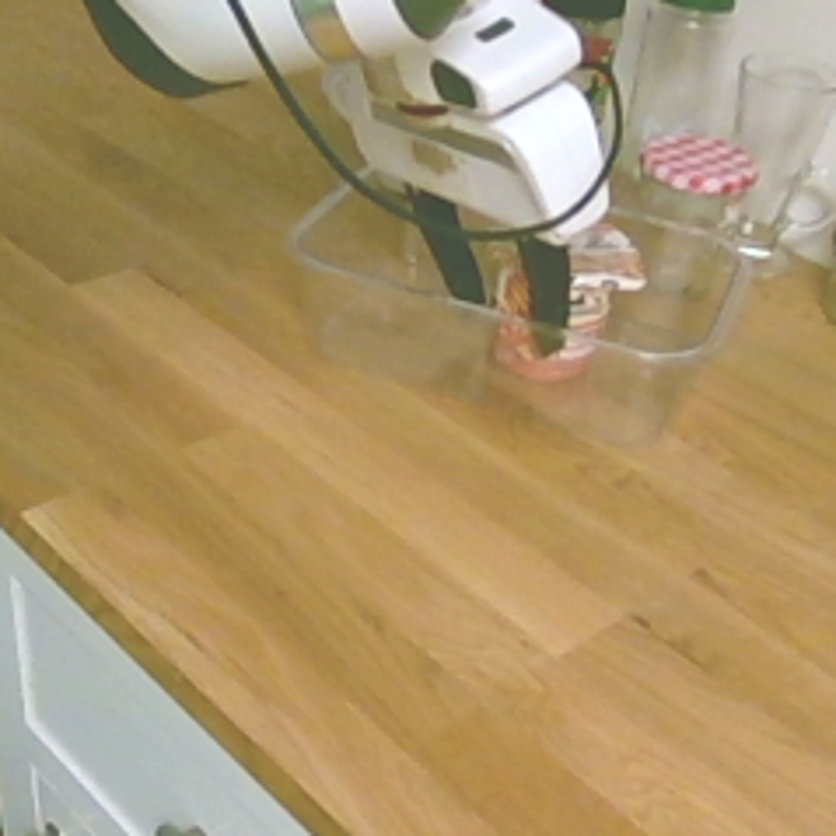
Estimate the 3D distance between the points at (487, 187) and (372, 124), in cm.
11.3
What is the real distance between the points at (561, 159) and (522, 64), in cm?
5.0
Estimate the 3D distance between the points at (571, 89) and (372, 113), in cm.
16.3
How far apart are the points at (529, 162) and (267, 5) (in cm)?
15.8
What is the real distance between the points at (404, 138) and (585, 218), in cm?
14.4
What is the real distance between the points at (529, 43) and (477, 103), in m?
0.039
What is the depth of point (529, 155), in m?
0.684
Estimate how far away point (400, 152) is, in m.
0.813
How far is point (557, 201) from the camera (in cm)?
69.9
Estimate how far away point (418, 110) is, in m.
0.737
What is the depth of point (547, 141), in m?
0.685
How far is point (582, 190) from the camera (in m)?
0.704
